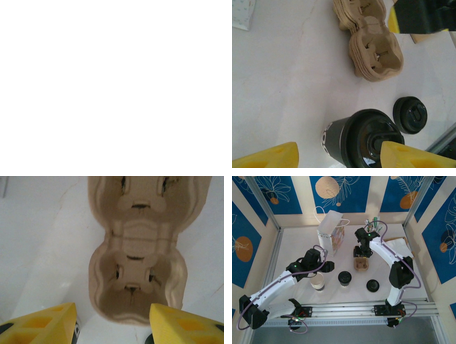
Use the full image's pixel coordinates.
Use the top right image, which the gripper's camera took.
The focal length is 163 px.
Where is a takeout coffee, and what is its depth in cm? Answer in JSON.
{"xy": [363, 143], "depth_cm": 18.7}
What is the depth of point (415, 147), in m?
0.390
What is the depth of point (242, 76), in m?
0.251
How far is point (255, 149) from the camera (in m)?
0.239
